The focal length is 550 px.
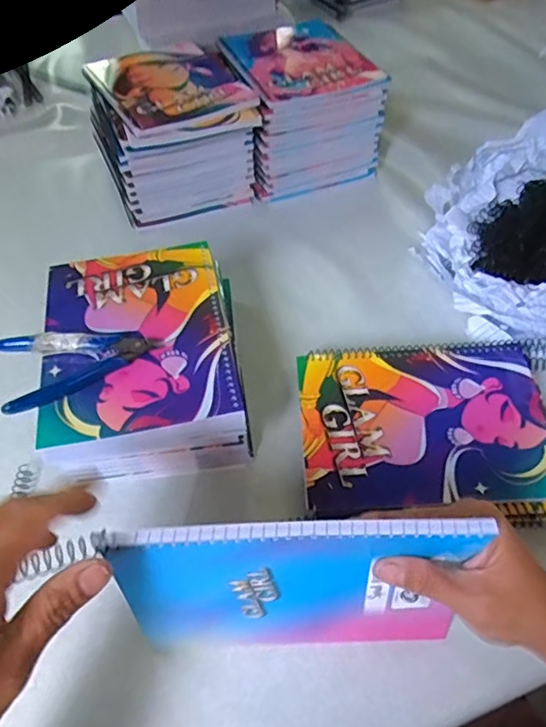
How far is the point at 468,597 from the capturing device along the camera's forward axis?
28.4 cm

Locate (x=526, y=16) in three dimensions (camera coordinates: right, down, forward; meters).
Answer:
(0.459, -0.631, 0.992)

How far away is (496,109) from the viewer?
794mm

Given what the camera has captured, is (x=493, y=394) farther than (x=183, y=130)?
No

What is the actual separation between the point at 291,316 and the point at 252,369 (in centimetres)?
8.1

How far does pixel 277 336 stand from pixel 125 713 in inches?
13.19

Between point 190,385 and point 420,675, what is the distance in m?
0.248

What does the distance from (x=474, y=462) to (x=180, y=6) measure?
68.5cm

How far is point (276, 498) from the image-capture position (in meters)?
0.438

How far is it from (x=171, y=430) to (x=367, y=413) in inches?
6.29

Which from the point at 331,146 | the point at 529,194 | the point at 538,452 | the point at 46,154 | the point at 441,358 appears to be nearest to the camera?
the point at 538,452

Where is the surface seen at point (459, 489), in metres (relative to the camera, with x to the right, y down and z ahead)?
(0.137, 0.093, 0.402)

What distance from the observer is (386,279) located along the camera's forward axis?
586mm

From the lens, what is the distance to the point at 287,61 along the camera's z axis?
26.48 inches

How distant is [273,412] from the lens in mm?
485

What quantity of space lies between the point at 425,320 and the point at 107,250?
14.79 inches

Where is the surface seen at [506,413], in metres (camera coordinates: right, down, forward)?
(0.189, 0.040, 0.442)

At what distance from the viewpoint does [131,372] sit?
0.417 metres

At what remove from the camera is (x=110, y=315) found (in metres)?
0.457

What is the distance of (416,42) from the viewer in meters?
0.950

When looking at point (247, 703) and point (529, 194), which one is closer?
point (247, 703)

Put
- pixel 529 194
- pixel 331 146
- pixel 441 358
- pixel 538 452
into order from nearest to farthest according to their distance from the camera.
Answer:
pixel 538 452 → pixel 441 358 → pixel 529 194 → pixel 331 146

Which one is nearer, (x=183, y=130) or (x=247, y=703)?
(x=247, y=703)
